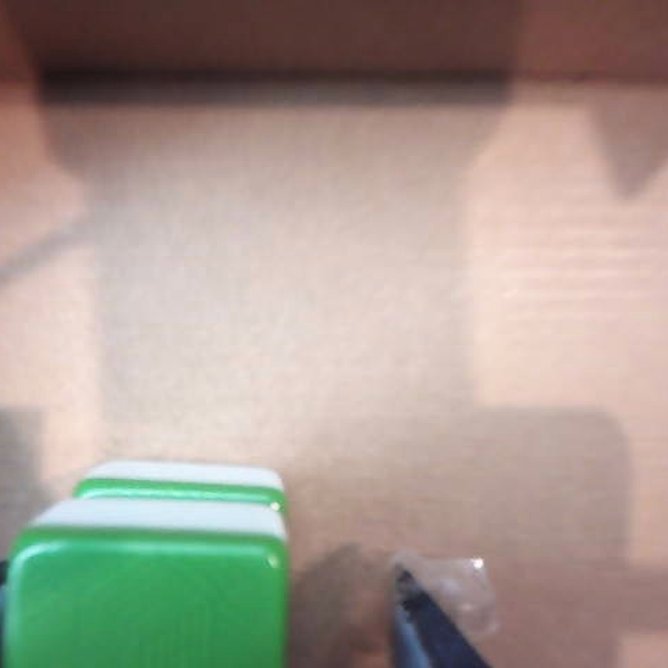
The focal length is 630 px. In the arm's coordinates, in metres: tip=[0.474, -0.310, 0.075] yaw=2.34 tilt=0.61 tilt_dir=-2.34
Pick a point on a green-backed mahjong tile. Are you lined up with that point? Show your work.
Green-backed mahjong tile: at (146, 592)
Spot straight below the gripper: (200, 588)
Gap right in the picture ≈ -0.003 m
Gap up in the picture ≈ 0.007 m
Picture right, in the arm's axes = (cos(yaw), sin(yaw)) = (cos(2.34), sin(2.34)) = (-0.696, 0.718)
Picture up, in the arm's axes = (-sin(yaw), cos(yaw)) = (-0.718, -0.696)
Move = gap right · picture right + gap up · picture up = -0.003 · (-0.696, 0.718) + 0.007 · (-0.718, -0.696) = (-0.003, -0.007) m
Target = tip + move = (0.474, -0.310) + (-0.003, -0.007) = (0.471, -0.317) m
Length of the move = √((-0.003)² + (-0.007)²) = 0.008 m
Lined up (within 0.02 m)? 0.008 < 0.02, so yes
